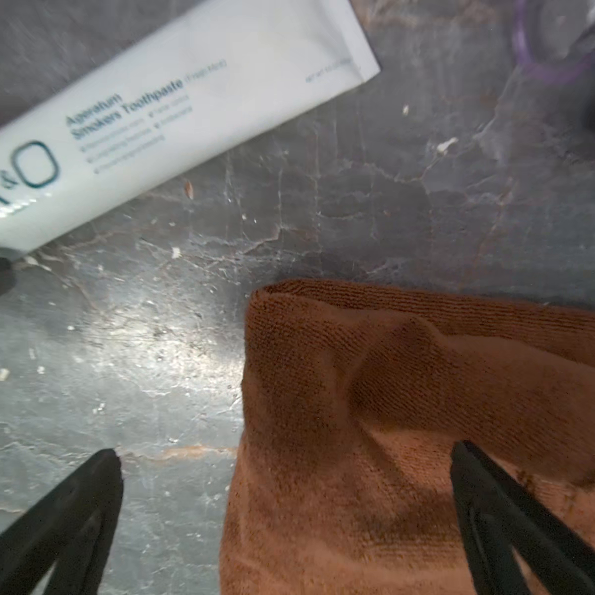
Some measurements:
Q: What translation, sideways and vertical only, points the jaws at the folded brown cloth located at [432, 371] (mm)? Roughly is fine.
A: 49 millimeters to the right, 16 millimeters up
Q: Is the folded brown cloth located at [432, 371] still farther away than 58 millimeters along the line the tool tip is pointing? Write 1 for yes and 0 for no.
A: 0
